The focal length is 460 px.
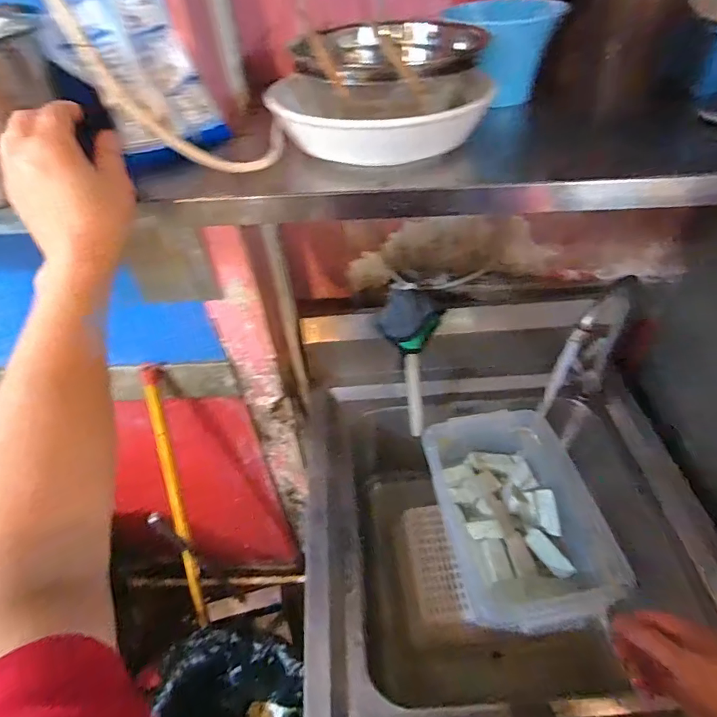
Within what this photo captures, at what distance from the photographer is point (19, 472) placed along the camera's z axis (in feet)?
0.832

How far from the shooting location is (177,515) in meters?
0.879

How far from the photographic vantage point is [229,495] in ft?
4.109

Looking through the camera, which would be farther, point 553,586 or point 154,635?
point 154,635

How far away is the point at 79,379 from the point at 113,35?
32.0 cm

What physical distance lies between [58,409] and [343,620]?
18.58 inches

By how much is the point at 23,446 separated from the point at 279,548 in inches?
44.85

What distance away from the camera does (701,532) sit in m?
0.641

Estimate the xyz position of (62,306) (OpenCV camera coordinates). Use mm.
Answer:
(-188, -33, 292)

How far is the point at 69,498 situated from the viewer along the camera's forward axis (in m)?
0.269

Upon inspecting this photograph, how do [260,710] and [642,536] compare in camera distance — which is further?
[260,710]

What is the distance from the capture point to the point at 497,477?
2.646ft

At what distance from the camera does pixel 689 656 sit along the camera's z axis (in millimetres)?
390

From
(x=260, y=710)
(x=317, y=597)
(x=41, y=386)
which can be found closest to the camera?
(x=41, y=386)

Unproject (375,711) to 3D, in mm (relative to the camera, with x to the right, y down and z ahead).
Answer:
(19, 406, 528)

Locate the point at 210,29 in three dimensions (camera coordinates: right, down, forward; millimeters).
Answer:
(-155, -345, 481)

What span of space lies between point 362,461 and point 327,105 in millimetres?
635

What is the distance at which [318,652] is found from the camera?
56.8 cm

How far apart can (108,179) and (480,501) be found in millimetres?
704

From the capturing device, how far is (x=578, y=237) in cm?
78.3

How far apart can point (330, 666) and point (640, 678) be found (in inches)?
13.16

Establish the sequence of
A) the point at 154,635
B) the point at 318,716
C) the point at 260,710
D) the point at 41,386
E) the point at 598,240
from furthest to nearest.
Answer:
the point at 154,635, the point at 260,710, the point at 598,240, the point at 318,716, the point at 41,386

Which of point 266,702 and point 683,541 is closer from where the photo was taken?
point 683,541
